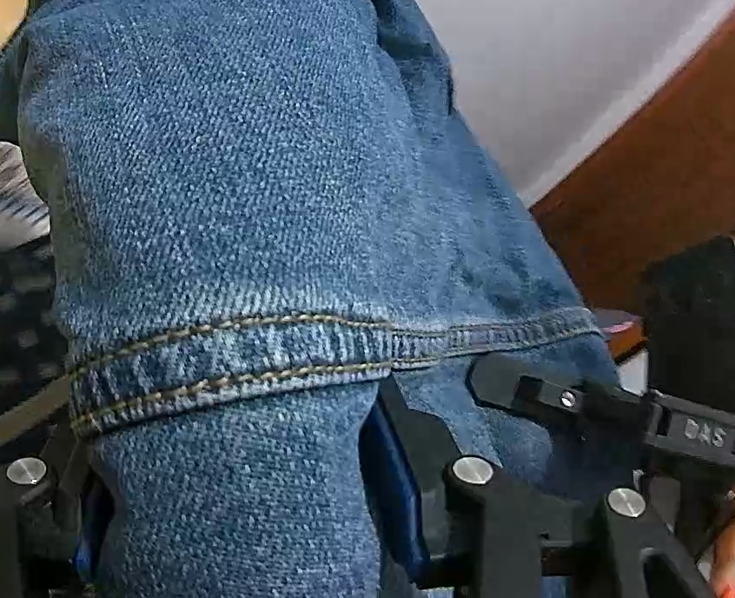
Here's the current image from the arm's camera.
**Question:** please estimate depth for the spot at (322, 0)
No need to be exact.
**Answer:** 0.12 meters

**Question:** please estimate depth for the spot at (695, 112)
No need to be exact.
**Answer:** 1.84 meters

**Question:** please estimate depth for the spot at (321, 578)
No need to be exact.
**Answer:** 0.08 meters

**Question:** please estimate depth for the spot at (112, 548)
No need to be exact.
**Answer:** 0.07 meters

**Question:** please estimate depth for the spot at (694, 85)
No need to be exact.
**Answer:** 1.84 meters

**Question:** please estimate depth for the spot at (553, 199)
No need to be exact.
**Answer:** 2.36 meters

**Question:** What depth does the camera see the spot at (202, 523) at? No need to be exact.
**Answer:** 0.08 meters

